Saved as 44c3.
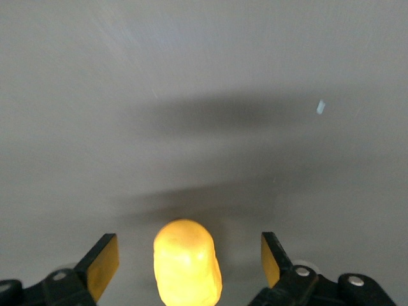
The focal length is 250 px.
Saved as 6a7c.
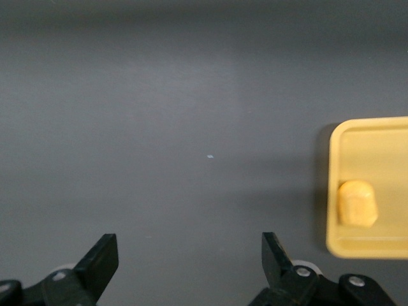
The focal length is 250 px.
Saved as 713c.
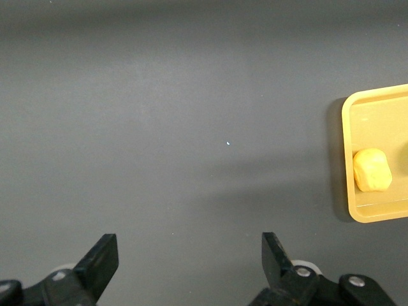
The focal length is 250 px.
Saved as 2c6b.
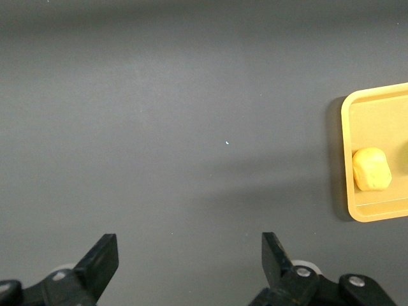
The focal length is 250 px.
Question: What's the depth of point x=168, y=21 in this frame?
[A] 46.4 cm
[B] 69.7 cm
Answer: A

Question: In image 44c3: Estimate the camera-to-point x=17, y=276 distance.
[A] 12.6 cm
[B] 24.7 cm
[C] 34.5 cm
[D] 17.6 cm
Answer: B

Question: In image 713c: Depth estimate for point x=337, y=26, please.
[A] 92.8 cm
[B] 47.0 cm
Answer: B

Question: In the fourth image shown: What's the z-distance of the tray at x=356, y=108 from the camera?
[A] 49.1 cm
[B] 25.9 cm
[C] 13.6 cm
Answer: A

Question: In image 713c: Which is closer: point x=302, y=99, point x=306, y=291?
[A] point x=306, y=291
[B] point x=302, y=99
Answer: A

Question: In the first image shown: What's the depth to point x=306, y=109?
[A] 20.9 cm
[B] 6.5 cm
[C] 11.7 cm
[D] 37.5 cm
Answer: A

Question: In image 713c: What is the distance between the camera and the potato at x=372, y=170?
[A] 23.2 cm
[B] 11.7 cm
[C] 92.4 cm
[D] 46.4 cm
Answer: D

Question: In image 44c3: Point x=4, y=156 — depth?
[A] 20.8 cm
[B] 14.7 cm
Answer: A

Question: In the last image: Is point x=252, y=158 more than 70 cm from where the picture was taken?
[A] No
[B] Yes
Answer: A

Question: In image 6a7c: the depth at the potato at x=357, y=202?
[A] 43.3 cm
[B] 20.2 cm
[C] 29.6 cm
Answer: A

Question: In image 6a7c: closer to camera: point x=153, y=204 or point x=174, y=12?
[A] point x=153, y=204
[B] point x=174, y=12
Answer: B

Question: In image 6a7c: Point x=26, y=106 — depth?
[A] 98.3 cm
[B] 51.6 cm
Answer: B

